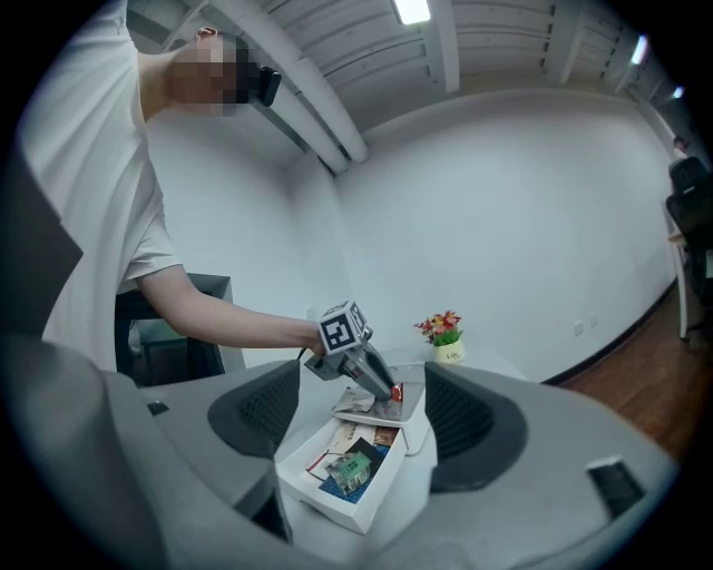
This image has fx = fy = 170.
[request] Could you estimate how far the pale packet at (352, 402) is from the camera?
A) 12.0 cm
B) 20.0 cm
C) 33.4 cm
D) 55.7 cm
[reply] C)
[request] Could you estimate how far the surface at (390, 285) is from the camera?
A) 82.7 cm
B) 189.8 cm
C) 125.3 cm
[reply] C)
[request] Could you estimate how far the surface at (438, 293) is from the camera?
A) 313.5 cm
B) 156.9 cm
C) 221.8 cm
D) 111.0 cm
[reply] D)
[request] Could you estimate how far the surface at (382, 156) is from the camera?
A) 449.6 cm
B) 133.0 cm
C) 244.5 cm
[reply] B)
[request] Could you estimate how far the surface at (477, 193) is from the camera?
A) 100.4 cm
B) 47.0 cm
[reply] A)
